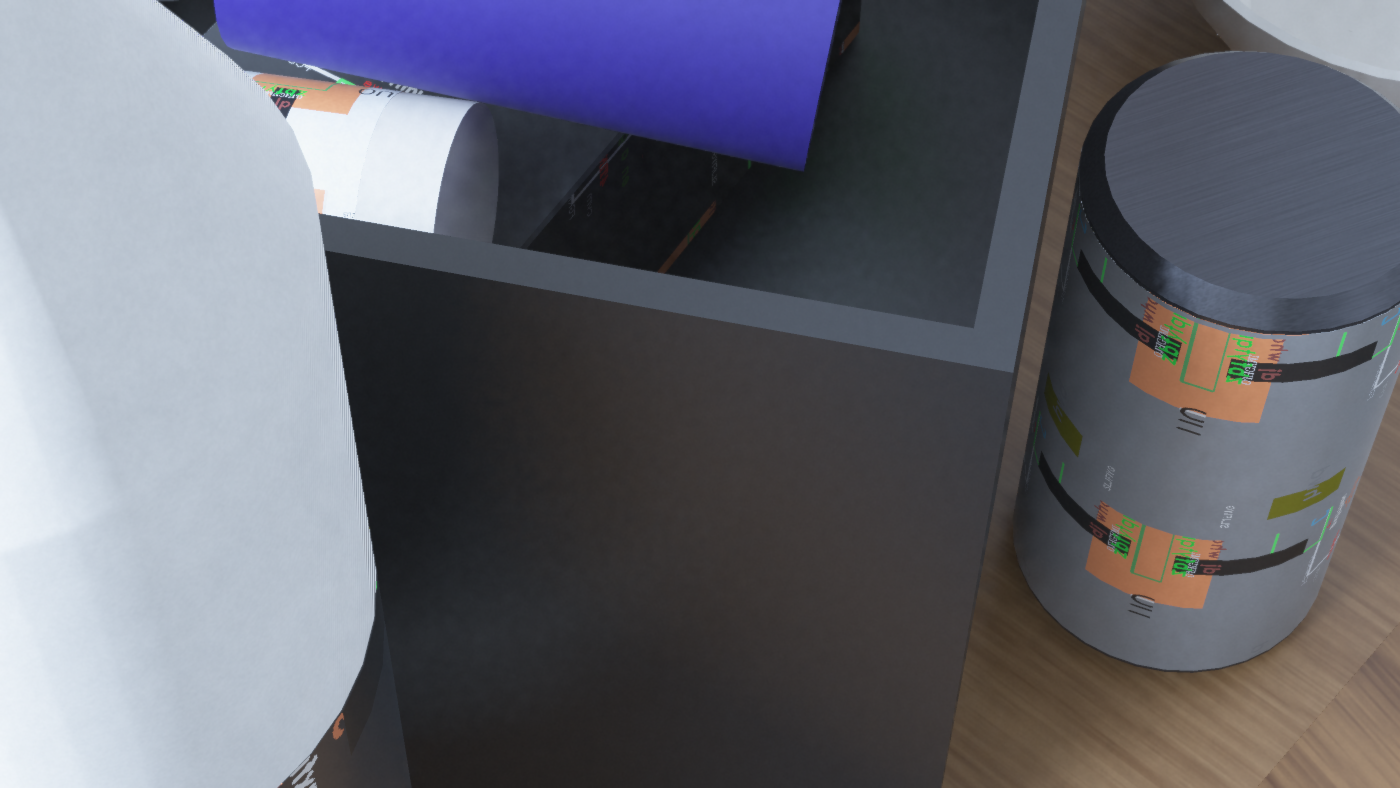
Need to know if the can near x=1212, y=358 is further from the camera than the spot at pixel x=1393, y=97. Answer yes or no.
No.
i need the depth for the spot at pixel x=1146, y=53
(in cm)
65.6
is the spot at pixel x=716, y=449 closer than 80 centimeters to the camera
Answer yes or no.
Yes.
Camera distance of the spot at pixel x=914, y=307 (cm)?
60.4
checking depth order, the spot at pixel x=1194, y=306 or the spot at pixel x=880, y=275 nearer the camera?
spot at pixel x=1194, y=306
